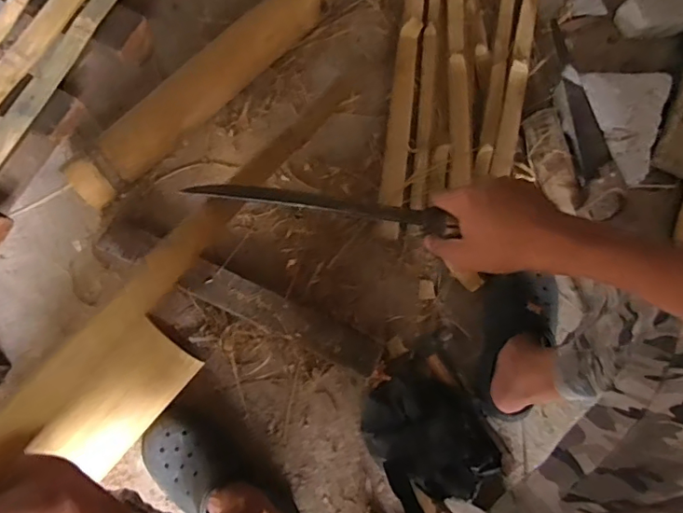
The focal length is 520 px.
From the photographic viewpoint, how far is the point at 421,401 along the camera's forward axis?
825 millimetres

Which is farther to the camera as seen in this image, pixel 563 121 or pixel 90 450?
pixel 563 121

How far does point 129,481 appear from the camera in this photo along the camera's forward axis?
818 mm

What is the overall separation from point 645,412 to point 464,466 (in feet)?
1.053

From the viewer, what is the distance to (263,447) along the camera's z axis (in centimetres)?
83.7

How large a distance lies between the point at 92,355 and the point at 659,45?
3.669 feet

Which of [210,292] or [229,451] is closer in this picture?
[229,451]

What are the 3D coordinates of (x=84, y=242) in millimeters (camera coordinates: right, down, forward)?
(-455, -24, 906)

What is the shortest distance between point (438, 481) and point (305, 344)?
29.0 centimetres

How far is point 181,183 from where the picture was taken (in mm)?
928

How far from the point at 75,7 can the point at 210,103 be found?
0.944 ft

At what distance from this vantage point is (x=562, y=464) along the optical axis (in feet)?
1.772

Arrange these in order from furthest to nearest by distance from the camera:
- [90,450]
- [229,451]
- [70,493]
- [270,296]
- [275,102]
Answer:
[275,102], [270,296], [229,451], [90,450], [70,493]

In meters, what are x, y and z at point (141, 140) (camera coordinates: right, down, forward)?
(-0.338, -0.195, 0.866)

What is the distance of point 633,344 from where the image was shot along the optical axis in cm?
58.1

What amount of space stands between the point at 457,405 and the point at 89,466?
543 mm

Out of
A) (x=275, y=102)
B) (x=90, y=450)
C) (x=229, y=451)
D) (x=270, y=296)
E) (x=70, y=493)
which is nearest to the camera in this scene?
(x=70, y=493)

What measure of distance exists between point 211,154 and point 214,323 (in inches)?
12.44

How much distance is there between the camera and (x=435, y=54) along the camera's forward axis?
97.8 cm

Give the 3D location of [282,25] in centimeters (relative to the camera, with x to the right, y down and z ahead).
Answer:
(-10.5, -40.9, 92.1)

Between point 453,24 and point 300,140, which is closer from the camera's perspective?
point 300,140

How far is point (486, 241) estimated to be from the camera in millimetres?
446

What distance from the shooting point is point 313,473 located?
83.1 centimetres
